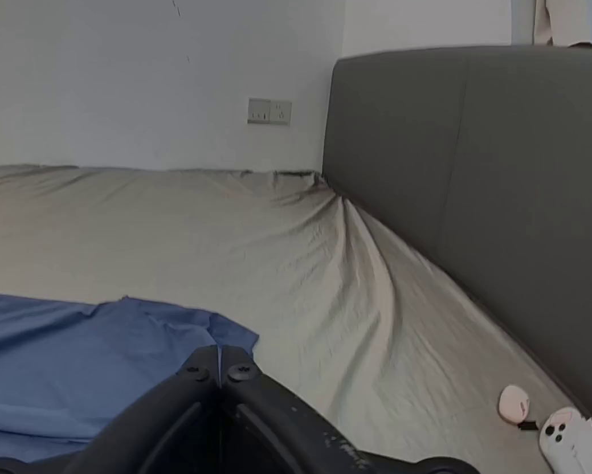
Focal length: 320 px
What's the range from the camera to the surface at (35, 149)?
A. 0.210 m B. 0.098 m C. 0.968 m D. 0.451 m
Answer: C
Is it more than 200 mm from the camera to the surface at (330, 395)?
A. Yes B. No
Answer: A
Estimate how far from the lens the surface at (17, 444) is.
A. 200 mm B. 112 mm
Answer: A
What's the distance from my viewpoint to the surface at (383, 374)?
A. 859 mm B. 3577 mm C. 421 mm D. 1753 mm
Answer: C
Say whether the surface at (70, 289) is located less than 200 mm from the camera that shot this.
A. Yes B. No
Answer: B
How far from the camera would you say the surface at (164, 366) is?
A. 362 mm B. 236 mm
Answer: A
